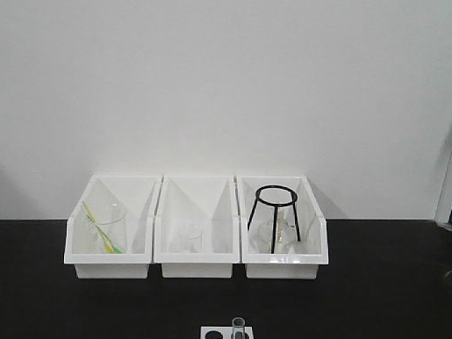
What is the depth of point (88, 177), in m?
0.955
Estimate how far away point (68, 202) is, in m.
0.986
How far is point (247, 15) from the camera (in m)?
0.820
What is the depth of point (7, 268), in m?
0.843
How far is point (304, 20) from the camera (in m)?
0.826
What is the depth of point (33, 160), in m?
0.948
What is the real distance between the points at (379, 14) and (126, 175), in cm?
60.4
